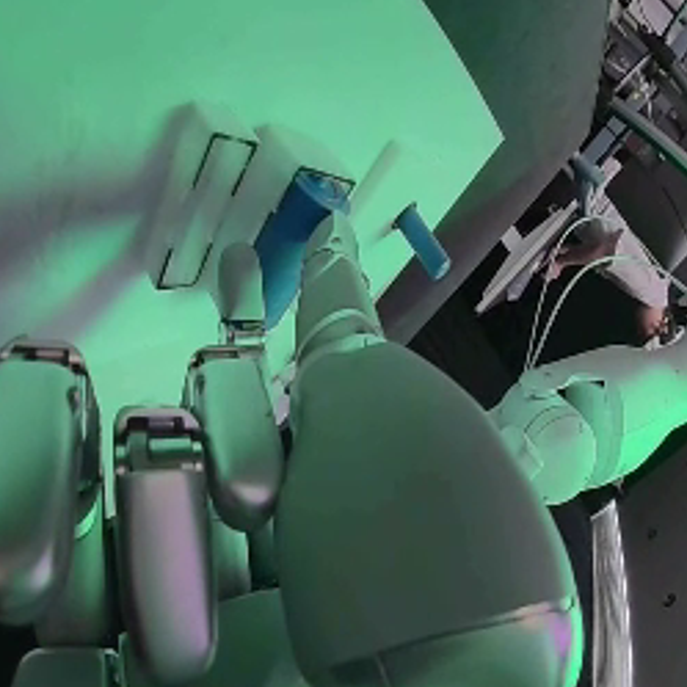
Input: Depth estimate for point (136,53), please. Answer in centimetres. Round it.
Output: Around 7 cm.
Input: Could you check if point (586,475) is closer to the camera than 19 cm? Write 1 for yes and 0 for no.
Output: 0
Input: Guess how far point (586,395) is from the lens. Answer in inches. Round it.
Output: 13 in, roughly.
